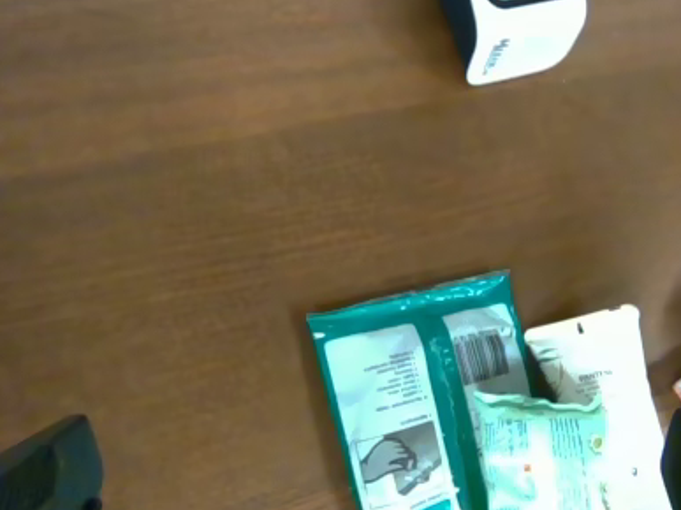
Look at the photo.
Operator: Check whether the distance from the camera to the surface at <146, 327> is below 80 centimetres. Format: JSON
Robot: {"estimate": true}
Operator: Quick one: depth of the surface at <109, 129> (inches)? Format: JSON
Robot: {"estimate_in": 15.6}
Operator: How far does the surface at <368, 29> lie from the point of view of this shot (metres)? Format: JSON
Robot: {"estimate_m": 0.437}
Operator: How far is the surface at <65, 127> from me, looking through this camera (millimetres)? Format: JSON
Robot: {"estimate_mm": 393}
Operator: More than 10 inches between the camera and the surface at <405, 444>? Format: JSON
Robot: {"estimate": true}
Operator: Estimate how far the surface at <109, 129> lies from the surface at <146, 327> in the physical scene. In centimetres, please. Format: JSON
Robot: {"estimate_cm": 13.8}
